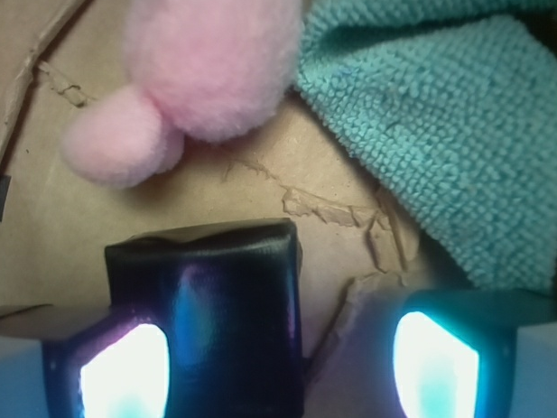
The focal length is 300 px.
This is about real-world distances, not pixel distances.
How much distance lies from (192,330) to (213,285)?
0.01 m

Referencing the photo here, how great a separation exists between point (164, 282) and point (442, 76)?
74mm

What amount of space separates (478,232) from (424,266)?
2.5 cm

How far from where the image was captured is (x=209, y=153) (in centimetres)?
8.5

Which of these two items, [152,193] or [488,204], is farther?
[152,193]

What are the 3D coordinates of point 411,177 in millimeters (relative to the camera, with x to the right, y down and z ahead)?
(32, -8, 72)

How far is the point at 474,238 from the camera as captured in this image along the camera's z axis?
0.07 m

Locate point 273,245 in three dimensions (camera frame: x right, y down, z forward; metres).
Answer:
(-0.001, 0.008, 0.065)

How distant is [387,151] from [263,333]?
53 millimetres

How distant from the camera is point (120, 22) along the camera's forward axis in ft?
0.27

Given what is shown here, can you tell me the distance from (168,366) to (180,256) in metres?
0.03

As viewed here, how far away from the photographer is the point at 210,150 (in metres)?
0.09

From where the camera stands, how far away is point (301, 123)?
3.46 inches

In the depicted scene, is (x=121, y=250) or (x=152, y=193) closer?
(x=121, y=250)

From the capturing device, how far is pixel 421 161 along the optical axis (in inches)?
2.77

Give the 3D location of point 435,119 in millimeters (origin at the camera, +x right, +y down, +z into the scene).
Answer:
(35, -20, 67)

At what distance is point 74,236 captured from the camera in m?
0.08

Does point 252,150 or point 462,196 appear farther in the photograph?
point 252,150

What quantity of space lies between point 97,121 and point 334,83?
0.05m

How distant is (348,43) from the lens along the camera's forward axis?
0.07 metres

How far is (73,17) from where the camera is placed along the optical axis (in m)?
0.08
